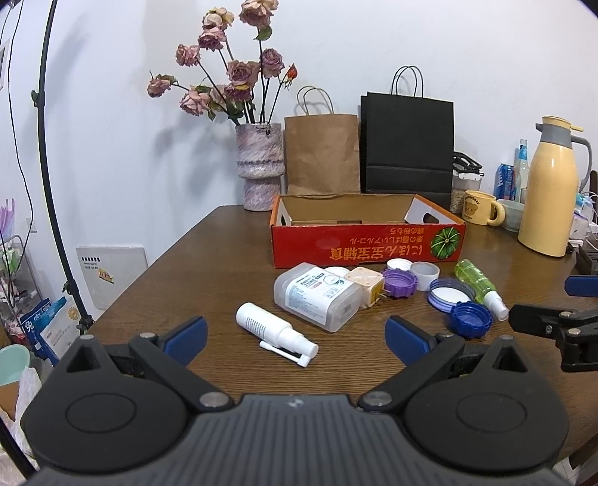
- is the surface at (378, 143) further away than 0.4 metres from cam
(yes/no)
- yes
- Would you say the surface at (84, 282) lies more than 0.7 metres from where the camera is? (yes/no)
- yes
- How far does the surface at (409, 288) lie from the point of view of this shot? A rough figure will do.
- ~0.34 metres
